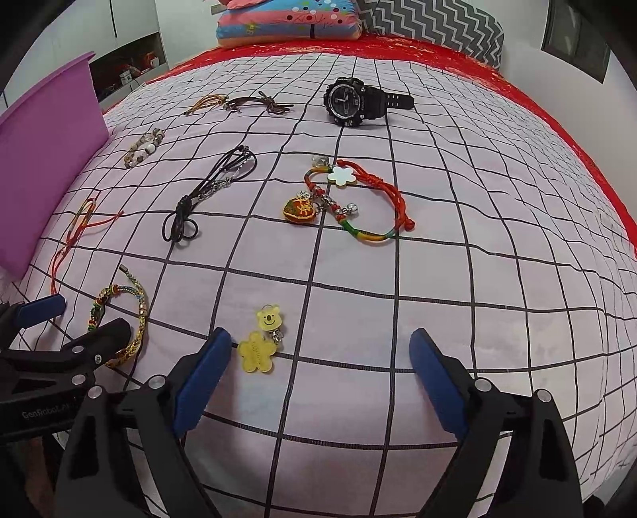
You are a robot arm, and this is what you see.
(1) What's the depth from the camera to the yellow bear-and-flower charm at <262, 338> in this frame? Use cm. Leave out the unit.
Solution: 11.1
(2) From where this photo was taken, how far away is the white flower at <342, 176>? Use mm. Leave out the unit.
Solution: 164
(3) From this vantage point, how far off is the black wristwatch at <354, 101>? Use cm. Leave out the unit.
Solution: 20.0
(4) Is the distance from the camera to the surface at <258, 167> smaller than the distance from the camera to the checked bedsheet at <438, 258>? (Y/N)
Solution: N
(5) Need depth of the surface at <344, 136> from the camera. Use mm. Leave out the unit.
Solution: 204
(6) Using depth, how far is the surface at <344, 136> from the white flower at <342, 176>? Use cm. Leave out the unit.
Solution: 7.1
